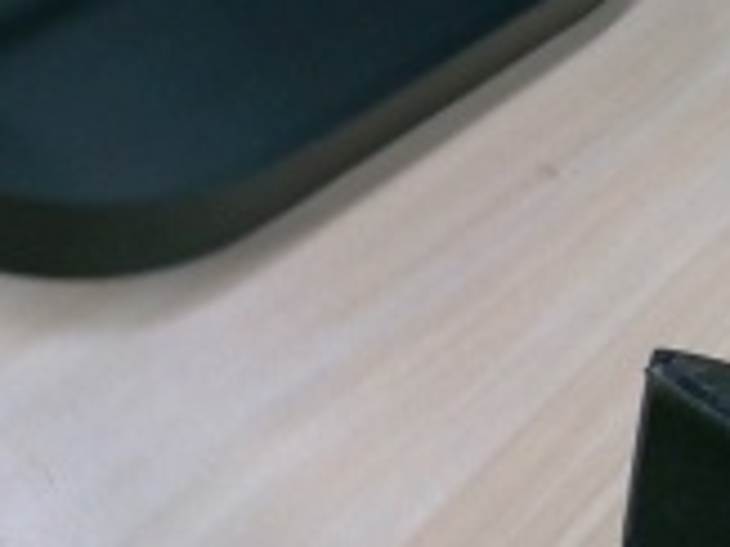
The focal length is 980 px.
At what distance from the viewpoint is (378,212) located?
0.249 metres

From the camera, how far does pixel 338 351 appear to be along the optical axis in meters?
0.223

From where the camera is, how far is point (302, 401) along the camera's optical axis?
8.40 inches

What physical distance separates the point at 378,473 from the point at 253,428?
0.094 ft

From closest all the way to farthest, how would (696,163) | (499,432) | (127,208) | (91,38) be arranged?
1. (127,208)
2. (499,432)
3. (91,38)
4. (696,163)

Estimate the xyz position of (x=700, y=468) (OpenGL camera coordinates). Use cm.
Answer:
(2.9, -1.8, -9.2)

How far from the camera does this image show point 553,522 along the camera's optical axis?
218mm

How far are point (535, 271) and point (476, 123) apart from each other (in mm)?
47

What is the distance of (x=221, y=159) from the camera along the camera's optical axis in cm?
24.2

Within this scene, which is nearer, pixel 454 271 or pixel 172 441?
pixel 172 441

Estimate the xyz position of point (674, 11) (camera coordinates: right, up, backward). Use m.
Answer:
(0.095, 0.082, -0.335)

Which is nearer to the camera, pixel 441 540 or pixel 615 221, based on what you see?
pixel 441 540

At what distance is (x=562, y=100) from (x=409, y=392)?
11.2cm

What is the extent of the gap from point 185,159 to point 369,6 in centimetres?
8.2

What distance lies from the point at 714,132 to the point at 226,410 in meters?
0.179

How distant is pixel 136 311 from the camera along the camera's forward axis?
0.211 metres

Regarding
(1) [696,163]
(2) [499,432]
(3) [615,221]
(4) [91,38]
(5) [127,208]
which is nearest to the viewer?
(5) [127,208]

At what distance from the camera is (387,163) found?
25.9 cm

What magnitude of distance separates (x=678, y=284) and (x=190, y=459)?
141 millimetres

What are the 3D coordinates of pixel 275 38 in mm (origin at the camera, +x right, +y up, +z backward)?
(-25, 63, -269)

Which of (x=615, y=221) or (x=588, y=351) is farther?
(x=615, y=221)

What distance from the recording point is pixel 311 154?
0.724 ft

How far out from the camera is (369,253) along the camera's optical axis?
241mm
